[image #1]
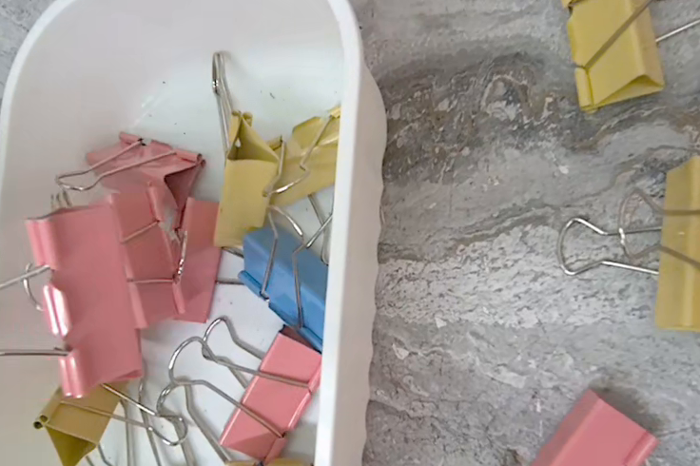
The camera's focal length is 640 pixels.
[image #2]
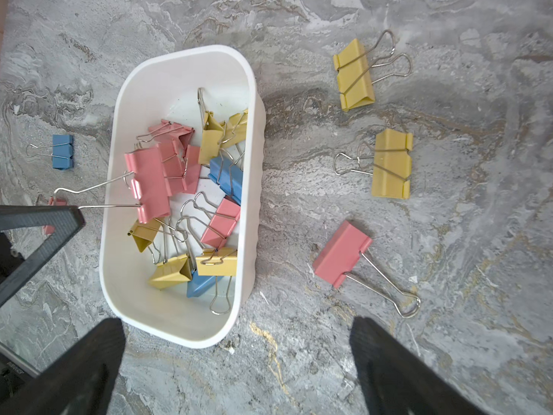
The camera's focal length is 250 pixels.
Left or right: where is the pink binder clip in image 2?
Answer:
Left.
